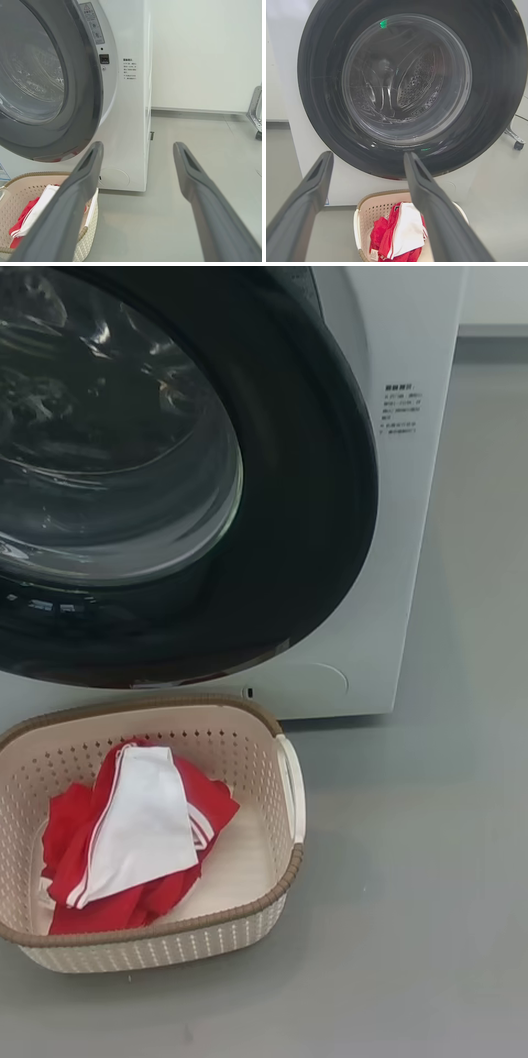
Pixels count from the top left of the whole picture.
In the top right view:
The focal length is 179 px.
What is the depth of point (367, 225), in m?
0.525
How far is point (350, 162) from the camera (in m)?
0.478
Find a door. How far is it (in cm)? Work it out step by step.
Location: (496, 91)
Opposite edges: (299, 89), (524, 89)
Span in pixels = 524 − 299 = 225 px
Physical span ≈ 45.6 cm
Distance from the camera = focal length × physical span ÷ span in pixels = 179 × 45.6 ÷ 225 = 36.3 cm
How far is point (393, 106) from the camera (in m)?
0.490
